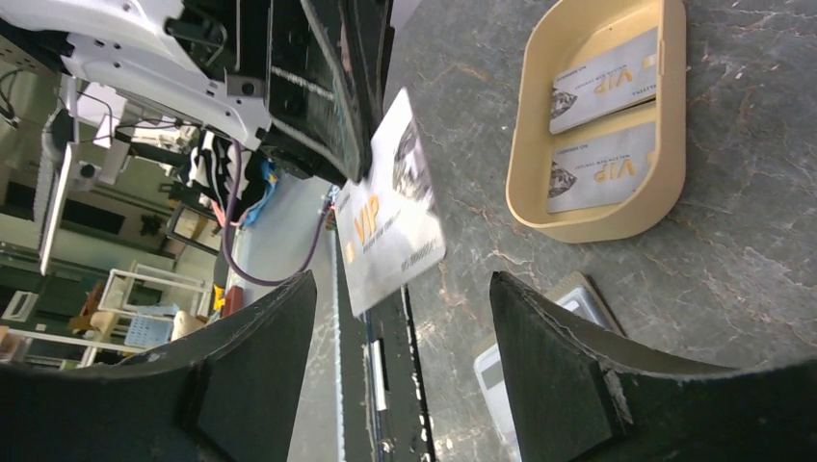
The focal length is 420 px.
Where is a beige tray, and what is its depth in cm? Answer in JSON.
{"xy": [540, 206], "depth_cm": 30.6}
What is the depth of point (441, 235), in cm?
11.2
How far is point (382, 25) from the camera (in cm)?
17.0
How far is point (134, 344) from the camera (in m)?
2.96
